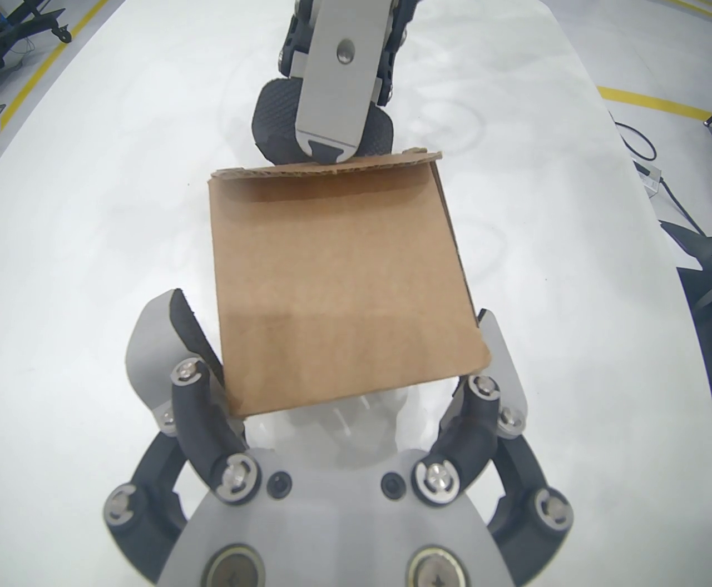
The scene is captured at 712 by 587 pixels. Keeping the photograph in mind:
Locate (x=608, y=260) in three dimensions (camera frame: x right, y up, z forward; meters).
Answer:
(0.200, 0.028, 0.186)

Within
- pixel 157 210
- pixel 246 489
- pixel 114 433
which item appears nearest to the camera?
pixel 246 489

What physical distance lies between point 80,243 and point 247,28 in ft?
0.953

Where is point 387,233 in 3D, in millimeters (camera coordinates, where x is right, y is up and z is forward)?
(16, 22, 92)

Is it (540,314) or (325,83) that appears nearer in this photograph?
(325,83)

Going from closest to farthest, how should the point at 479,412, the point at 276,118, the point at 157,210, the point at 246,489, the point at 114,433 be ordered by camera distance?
the point at 246,489
the point at 479,412
the point at 276,118
the point at 114,433
the point at 157,210

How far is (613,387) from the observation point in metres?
0.154

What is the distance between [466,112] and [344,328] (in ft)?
0.867

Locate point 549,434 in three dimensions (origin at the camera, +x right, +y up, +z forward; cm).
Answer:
(12.0, -7.8, 14.4)

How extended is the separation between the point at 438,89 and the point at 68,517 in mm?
418

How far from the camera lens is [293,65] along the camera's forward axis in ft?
0.335

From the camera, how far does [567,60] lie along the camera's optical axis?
0.918 feet

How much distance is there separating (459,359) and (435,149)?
0.664 feet

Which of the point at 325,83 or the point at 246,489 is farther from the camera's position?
the point at 325,83

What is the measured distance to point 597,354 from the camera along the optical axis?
0.161 m

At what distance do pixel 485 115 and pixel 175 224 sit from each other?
11.16 inches

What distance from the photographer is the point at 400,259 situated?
0.297ft

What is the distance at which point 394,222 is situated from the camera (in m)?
0.093

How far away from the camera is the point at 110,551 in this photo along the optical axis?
11.8cm

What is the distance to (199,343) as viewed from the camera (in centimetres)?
9.3

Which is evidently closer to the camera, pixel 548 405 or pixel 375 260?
pixel 375 260

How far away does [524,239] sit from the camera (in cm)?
19.1

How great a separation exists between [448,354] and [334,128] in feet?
0.264
